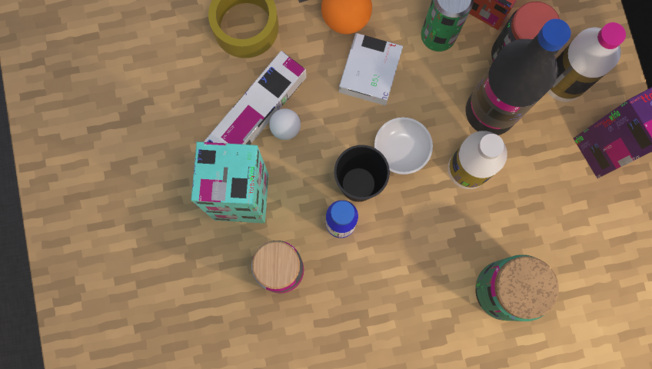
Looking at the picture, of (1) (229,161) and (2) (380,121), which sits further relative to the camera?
(2) (380,121)

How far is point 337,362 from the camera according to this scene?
999 millimetres

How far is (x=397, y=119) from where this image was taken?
103.3cm

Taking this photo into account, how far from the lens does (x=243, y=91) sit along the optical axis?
106.6 cm

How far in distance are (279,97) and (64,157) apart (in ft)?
1.06

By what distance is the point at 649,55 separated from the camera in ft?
4.46

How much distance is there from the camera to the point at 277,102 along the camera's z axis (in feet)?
3.36

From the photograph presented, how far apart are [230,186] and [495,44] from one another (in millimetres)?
454

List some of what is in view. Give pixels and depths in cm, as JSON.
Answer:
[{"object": "jar", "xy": [277, 267], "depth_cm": 90.6}, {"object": "cup", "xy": [361, 172], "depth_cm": 104.2}]

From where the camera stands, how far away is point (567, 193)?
1.04 metres

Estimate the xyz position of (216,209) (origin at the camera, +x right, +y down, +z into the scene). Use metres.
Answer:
(-0.138, 0.031, 0.916)

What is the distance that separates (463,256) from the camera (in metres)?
1.02

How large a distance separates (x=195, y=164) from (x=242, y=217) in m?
0.14

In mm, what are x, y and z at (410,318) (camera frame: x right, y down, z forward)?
(117, 186, 1010)

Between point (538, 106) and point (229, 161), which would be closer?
point (229, 161)

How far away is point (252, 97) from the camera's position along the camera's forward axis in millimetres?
1025

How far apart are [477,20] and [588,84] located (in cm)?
19.7
